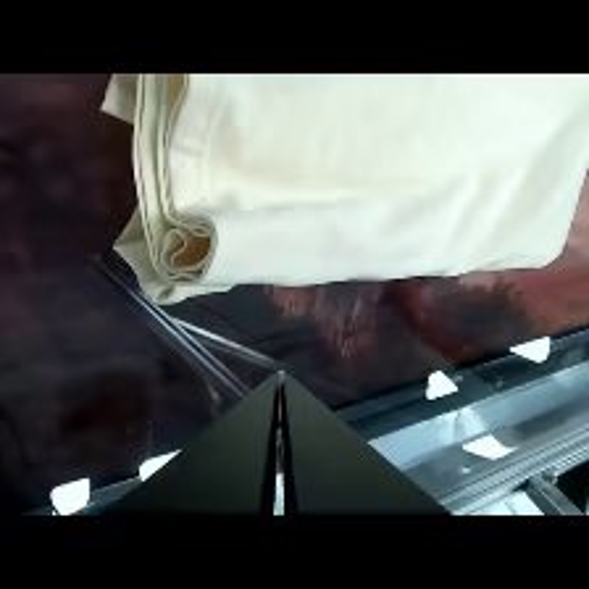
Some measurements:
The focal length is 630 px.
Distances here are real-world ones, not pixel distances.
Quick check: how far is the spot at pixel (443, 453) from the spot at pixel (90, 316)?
about 13.2 in
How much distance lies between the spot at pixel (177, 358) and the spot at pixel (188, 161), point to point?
about 4.7 in
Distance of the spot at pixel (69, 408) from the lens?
about 13.6 in
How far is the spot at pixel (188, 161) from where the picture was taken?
about 12.2 in
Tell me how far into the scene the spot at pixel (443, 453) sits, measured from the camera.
about 21.0 in
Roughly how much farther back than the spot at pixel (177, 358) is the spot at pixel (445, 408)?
about 6.0 in
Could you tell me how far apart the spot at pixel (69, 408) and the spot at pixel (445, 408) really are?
about 12.2 in
